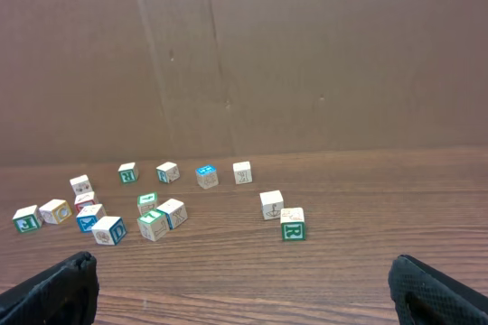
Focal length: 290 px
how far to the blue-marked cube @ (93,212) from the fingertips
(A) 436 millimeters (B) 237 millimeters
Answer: A
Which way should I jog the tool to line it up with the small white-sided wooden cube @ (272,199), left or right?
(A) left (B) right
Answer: B
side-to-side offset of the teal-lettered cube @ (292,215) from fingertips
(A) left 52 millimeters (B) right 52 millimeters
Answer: B
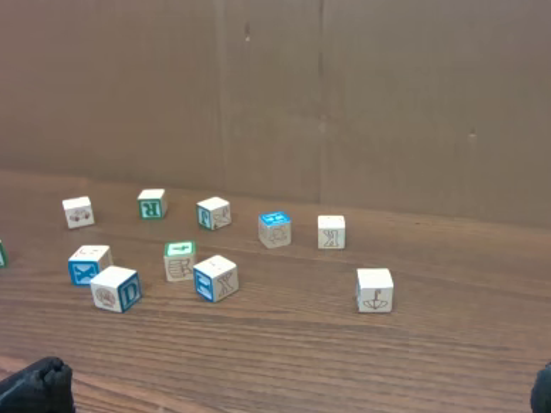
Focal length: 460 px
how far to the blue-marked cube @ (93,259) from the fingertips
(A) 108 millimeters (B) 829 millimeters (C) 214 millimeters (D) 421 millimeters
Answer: D
